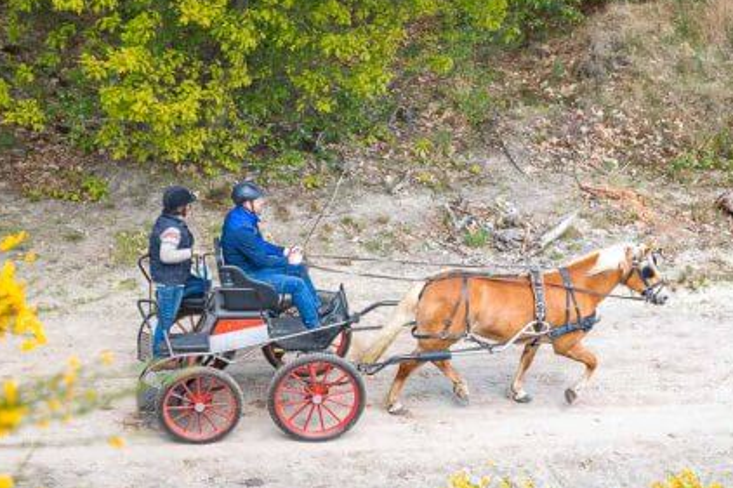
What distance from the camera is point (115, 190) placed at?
14259 millimetres

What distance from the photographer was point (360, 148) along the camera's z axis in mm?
15357

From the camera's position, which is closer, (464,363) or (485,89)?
(464,363)

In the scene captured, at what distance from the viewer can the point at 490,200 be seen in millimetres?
14226

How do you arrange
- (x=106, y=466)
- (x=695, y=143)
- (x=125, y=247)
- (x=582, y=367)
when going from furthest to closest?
(x=695, y=143)
(x=125, y=247)
(x=582, y=367)
(x=106, y=466)

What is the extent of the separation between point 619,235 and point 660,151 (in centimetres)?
293

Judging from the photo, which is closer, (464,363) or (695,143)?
(464,363)

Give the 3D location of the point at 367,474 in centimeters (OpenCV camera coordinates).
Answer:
(1, 190, 835)

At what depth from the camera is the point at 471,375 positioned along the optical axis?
1014cm

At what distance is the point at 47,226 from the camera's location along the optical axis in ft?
43.6

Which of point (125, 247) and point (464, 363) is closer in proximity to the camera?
point (464, 363)

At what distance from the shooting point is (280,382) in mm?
8657

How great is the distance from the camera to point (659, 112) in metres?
16.3

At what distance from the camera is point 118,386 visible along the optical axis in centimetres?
959

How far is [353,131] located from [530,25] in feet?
17.2

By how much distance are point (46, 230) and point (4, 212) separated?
81cm

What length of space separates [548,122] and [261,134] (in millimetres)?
4694

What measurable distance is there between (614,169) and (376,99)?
400cm

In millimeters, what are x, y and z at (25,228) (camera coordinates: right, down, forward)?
(-4253, -193, 13196)

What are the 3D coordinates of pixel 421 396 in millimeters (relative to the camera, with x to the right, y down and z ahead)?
(525, 1464, 9706)

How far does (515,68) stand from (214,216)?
705 cm

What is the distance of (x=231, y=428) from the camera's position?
8803 mm

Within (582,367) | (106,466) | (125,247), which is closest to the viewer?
(106,466)
